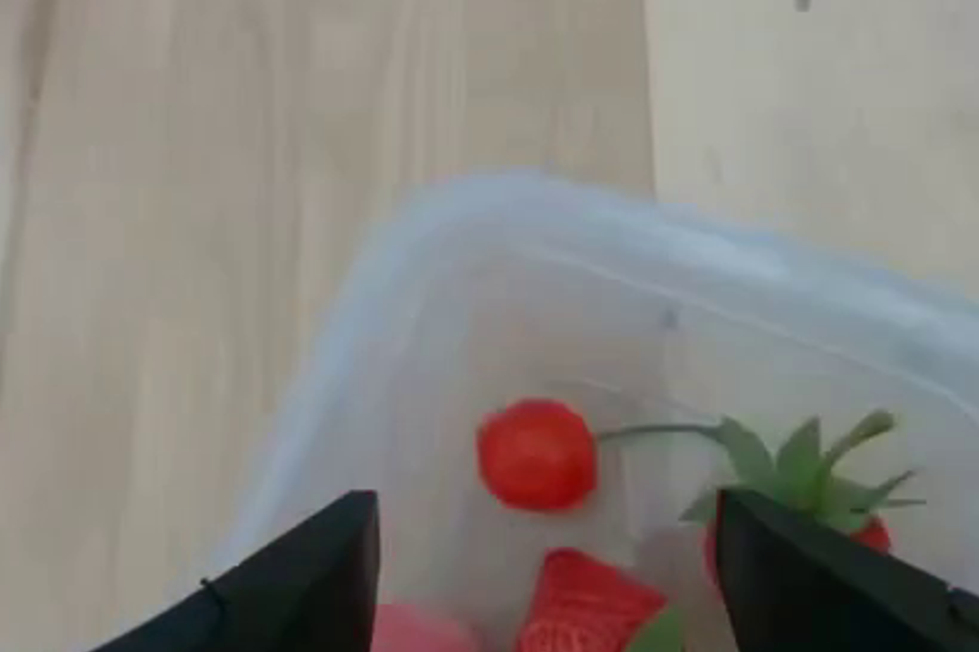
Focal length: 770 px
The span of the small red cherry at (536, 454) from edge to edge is 25 mm.
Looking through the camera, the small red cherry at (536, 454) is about 155 mm away.
